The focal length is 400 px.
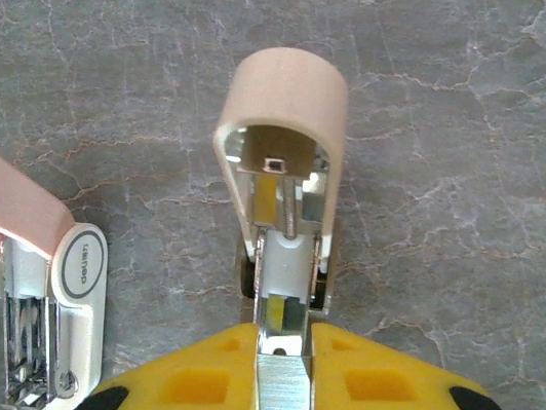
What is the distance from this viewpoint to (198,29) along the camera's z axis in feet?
0.437

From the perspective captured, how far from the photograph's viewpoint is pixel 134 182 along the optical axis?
0.139 m

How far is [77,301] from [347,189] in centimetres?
9.1

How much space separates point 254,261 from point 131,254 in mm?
52

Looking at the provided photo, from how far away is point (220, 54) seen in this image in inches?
5.21

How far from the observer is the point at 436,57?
0.401ft

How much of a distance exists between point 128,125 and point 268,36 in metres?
0.056

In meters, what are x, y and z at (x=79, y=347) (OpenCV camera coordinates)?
(-0.064, 0.047, 0.135)

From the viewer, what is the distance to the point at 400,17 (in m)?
0.123

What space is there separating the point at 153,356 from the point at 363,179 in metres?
0.093

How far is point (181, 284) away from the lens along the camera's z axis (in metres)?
0.138

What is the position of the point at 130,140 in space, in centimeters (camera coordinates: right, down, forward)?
(-4.9, -2.2, 13.8)

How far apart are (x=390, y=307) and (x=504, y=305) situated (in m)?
0.035

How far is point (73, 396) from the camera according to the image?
0.136 m

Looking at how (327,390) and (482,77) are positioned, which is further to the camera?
(482,77)

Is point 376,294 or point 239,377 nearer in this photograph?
point 239,377

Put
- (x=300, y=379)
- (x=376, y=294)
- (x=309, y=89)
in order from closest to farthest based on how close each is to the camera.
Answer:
(x=309, y=89), (x=300, y=379), (x=376, y=294)

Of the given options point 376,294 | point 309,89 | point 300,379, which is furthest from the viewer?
point 376,294

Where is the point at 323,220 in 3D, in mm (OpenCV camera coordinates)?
(11, 3, 86)

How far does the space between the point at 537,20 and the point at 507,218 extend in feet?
0.202

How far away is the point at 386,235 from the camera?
0.417 feet

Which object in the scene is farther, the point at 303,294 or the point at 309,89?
the point at 303,294

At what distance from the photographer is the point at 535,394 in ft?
0.402
